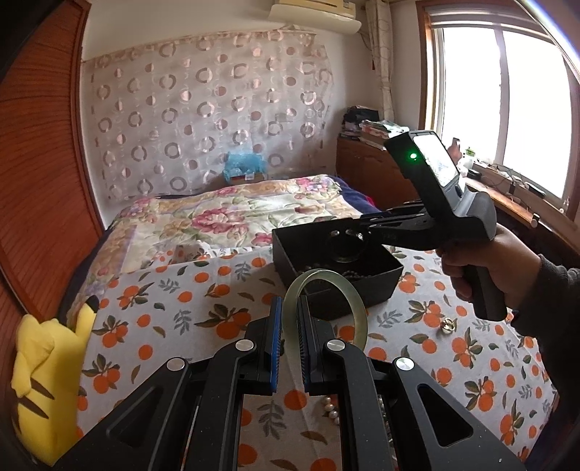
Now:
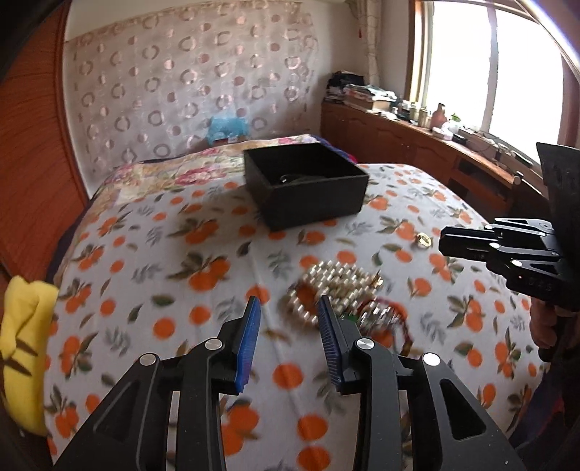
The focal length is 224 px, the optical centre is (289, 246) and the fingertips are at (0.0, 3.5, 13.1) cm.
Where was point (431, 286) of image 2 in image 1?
[452, 374]
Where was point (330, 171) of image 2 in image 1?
[361, 256]
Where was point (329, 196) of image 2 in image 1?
[364, 293]
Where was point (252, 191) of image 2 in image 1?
[280, 271]
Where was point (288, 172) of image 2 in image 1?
[318, 261]
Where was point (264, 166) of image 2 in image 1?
[292, 250]
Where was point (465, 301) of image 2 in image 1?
[480, 384]
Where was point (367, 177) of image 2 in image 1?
[401, 269]
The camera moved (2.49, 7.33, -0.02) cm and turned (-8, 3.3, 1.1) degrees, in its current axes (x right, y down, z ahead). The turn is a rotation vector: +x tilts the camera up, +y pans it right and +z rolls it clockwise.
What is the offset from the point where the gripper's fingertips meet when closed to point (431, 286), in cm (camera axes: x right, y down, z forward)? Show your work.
In image 1: (452, 374)
Lens distortion: too large to triangulate
Estimated depth ≈ 19.8 cm
Right of the camera ≈ 15.0 cm
Down from the camera ≈ 4.2 cm
From the fingertips = (right, down, depth) - fingertips = (15.0, 4.2, 19.8) - (0.0, 3.5, 13.1) = (15.0, 0.7, 6.7) cm
Is that point where the fingertips would close? no
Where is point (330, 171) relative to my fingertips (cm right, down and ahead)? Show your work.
In image 1: (361, 256)
Lens distortion: too large to triangulate
Estimated depth ≈ 31.6 cm
Right of the camera ≈ 6.1 cm
Down from the camera ≈ -11.2 cm
From the fingertips = (right, down, depth) - fingertips = (6.1, -11.2, 31.6) - (0.0, 3.5, 13.1) = (6.1, -14.7, 18.5) cm
Is that point where the fingertips would close? no
